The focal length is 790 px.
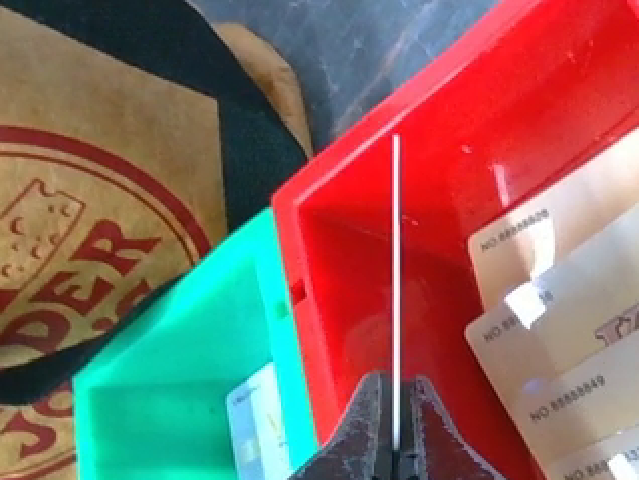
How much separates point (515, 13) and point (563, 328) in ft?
0.275

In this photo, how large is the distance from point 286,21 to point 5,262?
204 mm

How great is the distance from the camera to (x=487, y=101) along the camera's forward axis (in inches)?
7.69

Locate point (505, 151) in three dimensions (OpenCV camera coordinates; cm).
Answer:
(5.1, -2.4, 21.4)

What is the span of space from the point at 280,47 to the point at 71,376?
20.0 centimetres

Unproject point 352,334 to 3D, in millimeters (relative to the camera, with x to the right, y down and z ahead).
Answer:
(9, 25, 205)

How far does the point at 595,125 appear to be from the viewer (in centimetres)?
21.1

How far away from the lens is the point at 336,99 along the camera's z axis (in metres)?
0.353

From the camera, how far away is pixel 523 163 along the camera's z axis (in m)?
0.221

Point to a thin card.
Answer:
(396, 270)

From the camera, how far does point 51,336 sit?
280 millimetres

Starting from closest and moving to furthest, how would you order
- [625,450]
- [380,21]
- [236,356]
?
[625,450]
[236,356]
[380,21]

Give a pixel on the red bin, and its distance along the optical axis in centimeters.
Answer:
(573, 97), 19.9 centimeters

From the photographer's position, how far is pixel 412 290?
23.5 cm

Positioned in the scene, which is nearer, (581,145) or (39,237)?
(581,145)

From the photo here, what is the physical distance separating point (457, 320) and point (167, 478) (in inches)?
4.93

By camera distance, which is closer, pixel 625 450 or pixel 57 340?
pixel 625 450

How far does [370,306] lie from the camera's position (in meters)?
0.216

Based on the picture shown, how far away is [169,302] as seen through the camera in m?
0.260
